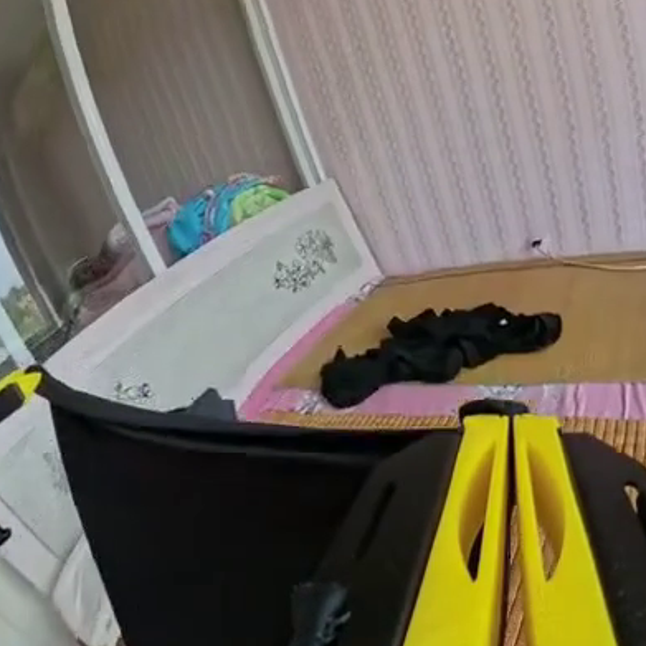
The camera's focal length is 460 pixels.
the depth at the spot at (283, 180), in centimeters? Approximately 236.9 cm.
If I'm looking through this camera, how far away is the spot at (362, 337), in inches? The depth is 75.1 in.
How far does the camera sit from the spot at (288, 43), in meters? Estimated at 2.052 m.
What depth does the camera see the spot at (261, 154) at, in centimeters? The spot at (261, 154) sits about 235.5 cm away.
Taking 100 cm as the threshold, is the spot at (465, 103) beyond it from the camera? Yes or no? Yes.
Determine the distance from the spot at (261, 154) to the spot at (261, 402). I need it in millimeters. Roughly 1255 mm.
